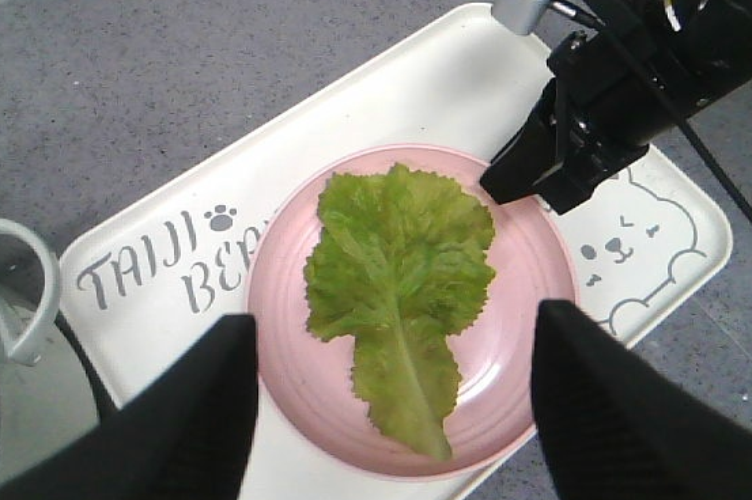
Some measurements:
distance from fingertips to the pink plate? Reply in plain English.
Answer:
Straight-line range from the fingertips to the pink plate: 307 mm.
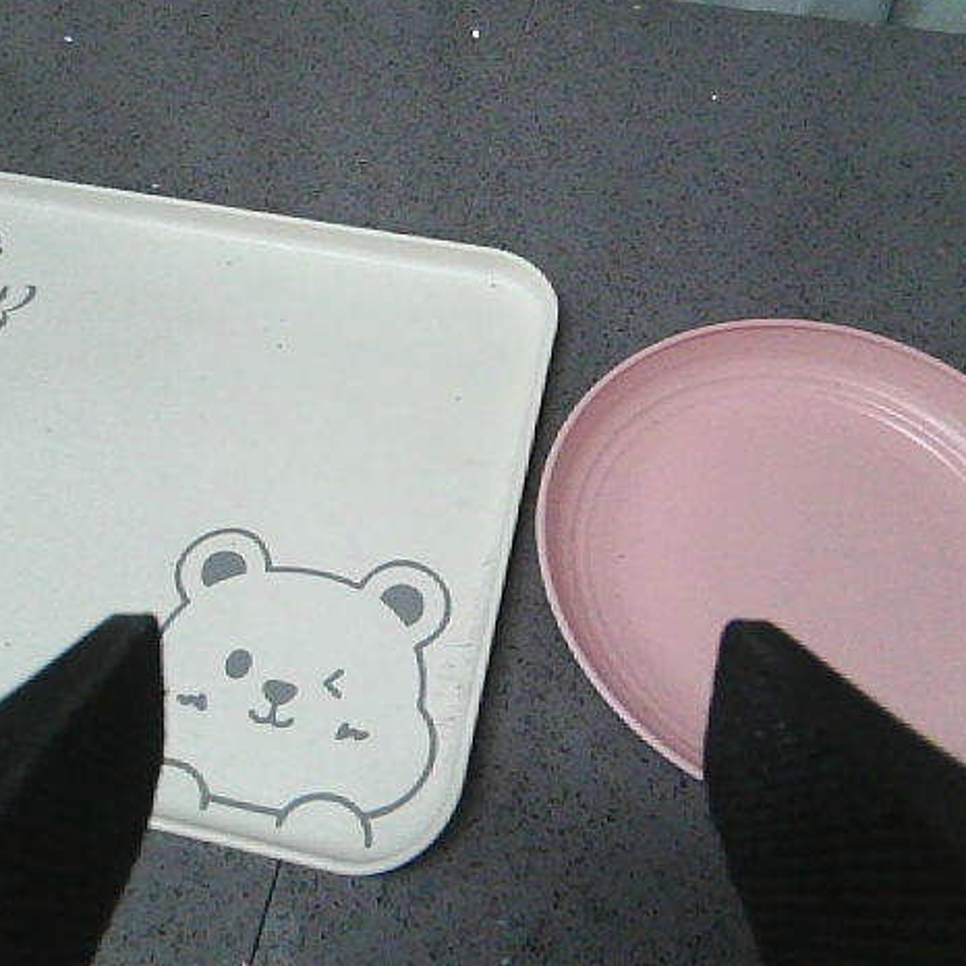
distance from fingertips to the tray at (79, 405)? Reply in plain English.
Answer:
Straight-line range from the fingertips to the tray at (79, 405): 349 mm.
